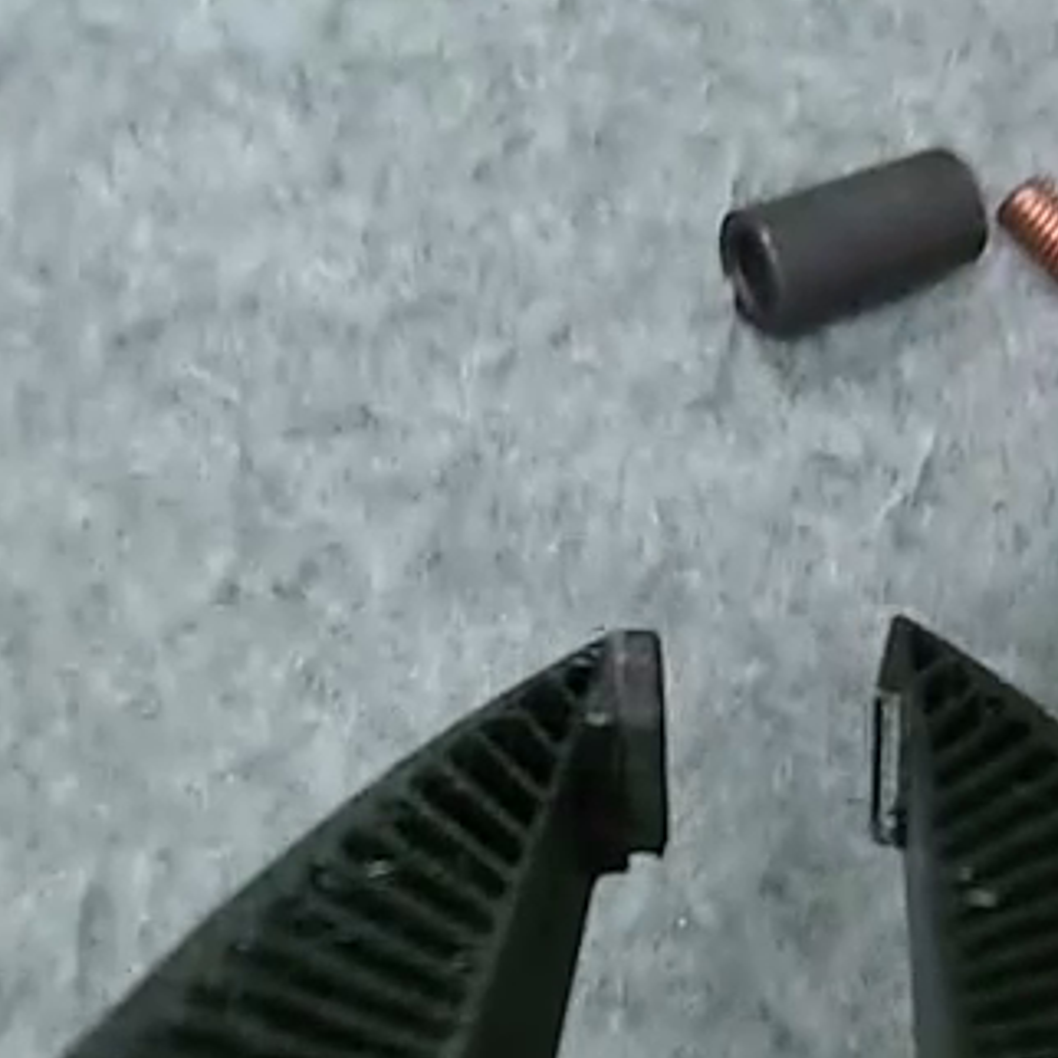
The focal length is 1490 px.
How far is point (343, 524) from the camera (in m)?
0.20
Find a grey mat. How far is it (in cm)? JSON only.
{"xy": [208, 156], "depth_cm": 21.9}
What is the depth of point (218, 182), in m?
0.22
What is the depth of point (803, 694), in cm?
20.2
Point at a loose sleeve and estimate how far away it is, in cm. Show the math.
Pixel: (852, 241)
Opposite edges: (733, 282), (985, 205)
Size in the image = √((985 − 733)² + (282 − 205)²) = 264 px
True size ≈ 3.9 cm
Depth = focal length × true size / size in the image = 1490 × 3.9 / 264 = 22.0 cm
